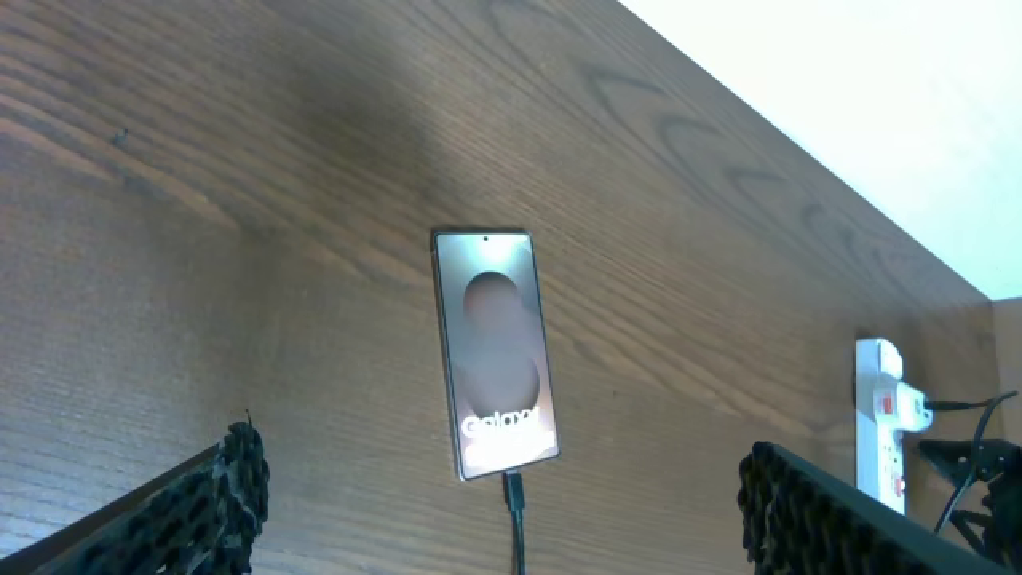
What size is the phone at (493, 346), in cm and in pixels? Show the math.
True size ≈ 16.3 cm
Edge pixels: (478, 230), (509, 469)
Size in the image = sqrt((509 - 478)^2 + (469 - 230)^2) = 241 px
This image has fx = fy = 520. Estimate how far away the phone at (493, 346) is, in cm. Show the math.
Depth = focal length * true size / size in the image = 520 * 16.3 / 241 = 35.2 cm
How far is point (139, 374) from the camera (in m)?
0.26
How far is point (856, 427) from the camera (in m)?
0.59
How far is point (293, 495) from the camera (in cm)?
28.2
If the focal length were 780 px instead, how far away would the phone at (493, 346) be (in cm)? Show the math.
Depth = focal length * true size / size in the image = 780 * 16.3 / 241 = 52.8 cm
